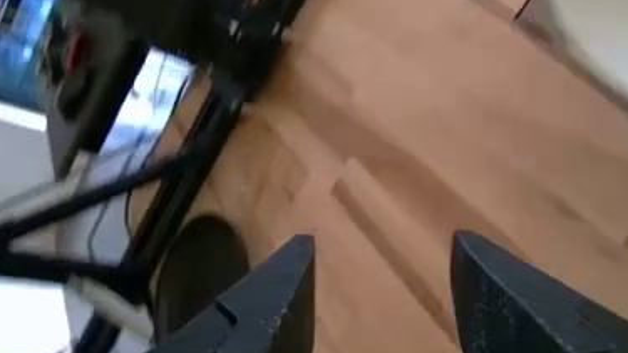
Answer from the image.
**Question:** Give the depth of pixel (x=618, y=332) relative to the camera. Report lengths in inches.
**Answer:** 2.6 in

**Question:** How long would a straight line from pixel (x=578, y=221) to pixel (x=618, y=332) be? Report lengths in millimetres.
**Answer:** 318 mm

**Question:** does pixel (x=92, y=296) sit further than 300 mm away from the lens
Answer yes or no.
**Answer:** yes

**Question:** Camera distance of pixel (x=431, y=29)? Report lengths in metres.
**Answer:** 0.495 m

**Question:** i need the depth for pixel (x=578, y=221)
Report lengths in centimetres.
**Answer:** 35.2 cm

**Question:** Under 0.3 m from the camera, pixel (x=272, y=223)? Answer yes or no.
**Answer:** no

